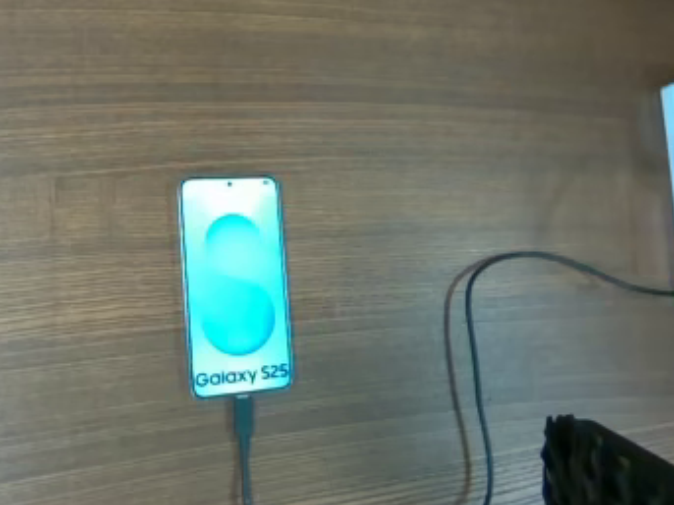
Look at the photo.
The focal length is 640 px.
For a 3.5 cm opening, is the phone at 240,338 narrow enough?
No.
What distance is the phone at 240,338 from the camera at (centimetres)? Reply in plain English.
The range from the camera to the phone at 240,338 is 42.7 cm.
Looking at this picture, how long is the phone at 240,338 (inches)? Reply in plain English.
Measured end to end, the phone at 240,338 is approximately 5.7 in.
